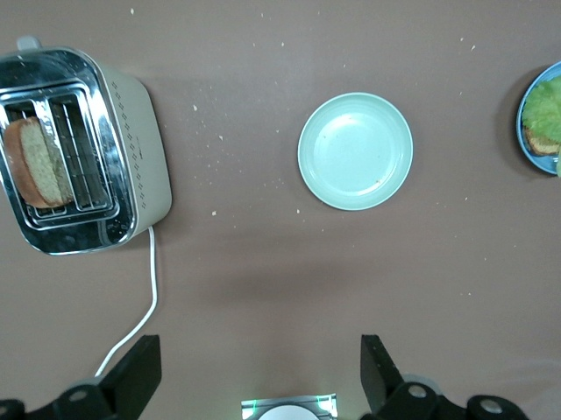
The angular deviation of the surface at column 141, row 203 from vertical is 1°.
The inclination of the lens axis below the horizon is 79°.
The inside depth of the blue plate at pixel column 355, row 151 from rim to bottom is 0.6 in.
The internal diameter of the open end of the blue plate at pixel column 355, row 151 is 7.2 in.
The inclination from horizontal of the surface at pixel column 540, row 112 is 10°.
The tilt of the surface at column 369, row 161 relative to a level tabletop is 1°.
